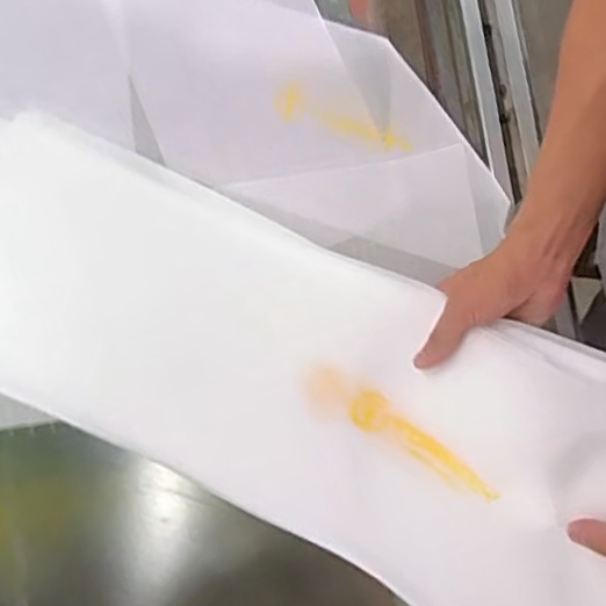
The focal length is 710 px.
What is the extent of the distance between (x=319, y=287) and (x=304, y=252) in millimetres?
35

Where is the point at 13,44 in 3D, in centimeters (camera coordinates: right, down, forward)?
(-29.6, -26.6, 74.8)

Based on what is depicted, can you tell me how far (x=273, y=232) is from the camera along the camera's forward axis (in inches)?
25.23

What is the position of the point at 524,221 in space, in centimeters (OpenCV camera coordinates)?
(16.1, -5.9, 50.7)

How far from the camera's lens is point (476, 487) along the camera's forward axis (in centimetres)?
52.7

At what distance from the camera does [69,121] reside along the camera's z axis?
722 mm

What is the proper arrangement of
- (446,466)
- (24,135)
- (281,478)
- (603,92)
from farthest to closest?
1. (24,135)
2. (281,478)
3. (446,466)
4. (603,92)

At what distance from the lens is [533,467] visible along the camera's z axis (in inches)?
19.84

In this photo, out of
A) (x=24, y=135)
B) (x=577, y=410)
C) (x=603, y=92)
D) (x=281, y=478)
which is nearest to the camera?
(x=603, y=92)

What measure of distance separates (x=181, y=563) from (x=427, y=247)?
2.262 ft

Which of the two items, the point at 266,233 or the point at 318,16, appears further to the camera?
the point at 318,16

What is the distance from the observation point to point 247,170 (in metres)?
0.716

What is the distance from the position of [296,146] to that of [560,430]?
1.249 ft

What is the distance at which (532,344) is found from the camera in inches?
20.35

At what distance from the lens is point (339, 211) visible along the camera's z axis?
70.3cm

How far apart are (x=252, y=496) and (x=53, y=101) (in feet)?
1.447

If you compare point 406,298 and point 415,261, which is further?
point 415,261

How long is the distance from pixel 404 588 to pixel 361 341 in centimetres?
20.5

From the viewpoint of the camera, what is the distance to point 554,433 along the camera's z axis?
500 mm

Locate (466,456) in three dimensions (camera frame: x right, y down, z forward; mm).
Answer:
(124, 117, 537)

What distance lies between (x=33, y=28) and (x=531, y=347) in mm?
597

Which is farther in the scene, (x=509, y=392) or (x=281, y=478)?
(x=281, y=478)

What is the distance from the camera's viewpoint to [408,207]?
0.694 metres
